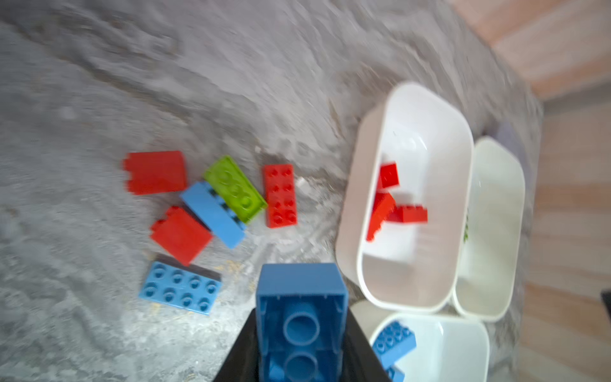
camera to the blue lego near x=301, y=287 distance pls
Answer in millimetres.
73mm
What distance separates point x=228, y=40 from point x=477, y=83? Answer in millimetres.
478mm
